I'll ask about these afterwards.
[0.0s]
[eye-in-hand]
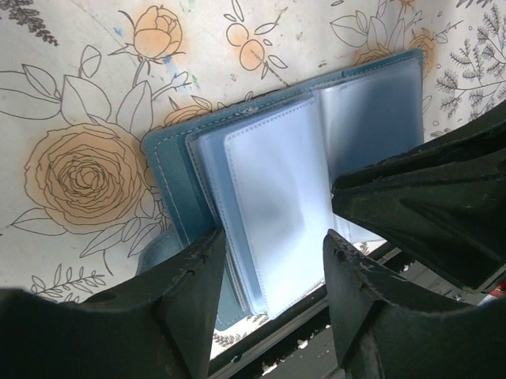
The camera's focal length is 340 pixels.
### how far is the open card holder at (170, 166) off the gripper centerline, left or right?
Left: 4.0 centimeters

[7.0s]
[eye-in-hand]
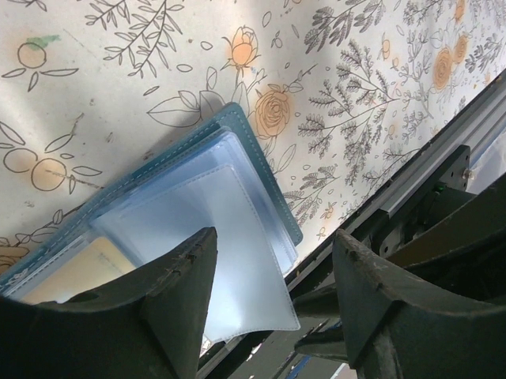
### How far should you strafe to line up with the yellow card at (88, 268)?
Left: 7.3 centimeters

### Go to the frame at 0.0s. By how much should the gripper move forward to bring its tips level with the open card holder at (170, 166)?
~1.2 centimeters

